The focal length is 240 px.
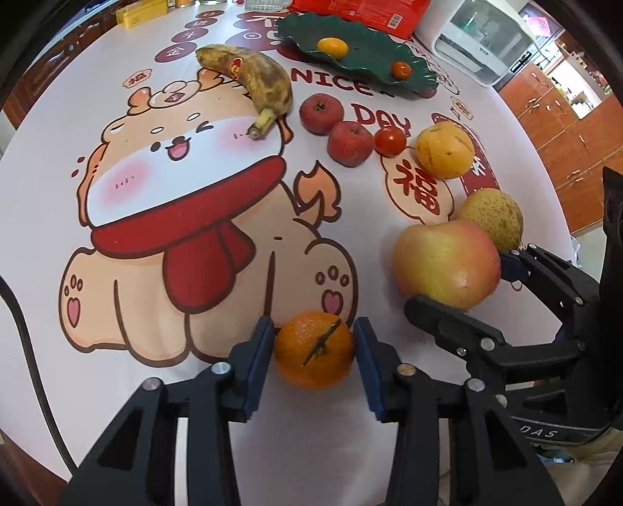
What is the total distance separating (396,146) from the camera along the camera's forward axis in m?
0.171

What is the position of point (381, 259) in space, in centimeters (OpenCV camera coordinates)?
(4.8, -0.3, 15.7)

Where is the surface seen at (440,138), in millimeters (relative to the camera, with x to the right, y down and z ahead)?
(107, -103, 155)

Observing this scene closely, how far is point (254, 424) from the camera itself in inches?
4.40

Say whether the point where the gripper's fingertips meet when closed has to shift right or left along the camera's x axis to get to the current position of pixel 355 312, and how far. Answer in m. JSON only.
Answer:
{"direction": "right", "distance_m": 0.028}

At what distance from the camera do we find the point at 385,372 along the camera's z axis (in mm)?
78

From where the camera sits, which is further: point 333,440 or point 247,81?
point 247,81

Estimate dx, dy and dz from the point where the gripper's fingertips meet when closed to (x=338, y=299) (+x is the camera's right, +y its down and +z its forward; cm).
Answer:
(1.8, -1.3, 1.2)

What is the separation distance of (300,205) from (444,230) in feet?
0.295

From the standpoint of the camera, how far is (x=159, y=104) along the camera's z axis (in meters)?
0.148

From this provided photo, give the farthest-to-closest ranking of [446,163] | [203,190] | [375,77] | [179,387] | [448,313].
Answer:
[375,77], [446,163], [203,190], [448,313], [179,387]

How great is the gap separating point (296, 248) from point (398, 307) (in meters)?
0.078

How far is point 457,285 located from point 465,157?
127 mm

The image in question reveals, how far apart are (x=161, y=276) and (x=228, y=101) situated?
0.156 metres

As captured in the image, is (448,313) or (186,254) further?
(186,254)

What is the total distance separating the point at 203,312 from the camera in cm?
12.2

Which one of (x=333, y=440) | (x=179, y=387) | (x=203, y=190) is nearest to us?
(x=179, y=387)

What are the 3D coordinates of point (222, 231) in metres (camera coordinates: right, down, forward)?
(-0.052, -0.019, 0.136)

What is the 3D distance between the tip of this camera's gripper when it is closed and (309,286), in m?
0.024

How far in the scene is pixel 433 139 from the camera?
0.526 feet

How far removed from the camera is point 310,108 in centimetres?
15.0

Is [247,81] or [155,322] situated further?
[247,81]

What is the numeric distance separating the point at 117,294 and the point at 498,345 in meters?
0.201

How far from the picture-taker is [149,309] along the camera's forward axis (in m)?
0.114

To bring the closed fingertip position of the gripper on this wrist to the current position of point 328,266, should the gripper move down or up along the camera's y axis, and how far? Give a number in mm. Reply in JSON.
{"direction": "up", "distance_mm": 33}

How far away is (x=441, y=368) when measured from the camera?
0.148m

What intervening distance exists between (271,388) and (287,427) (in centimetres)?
2.7
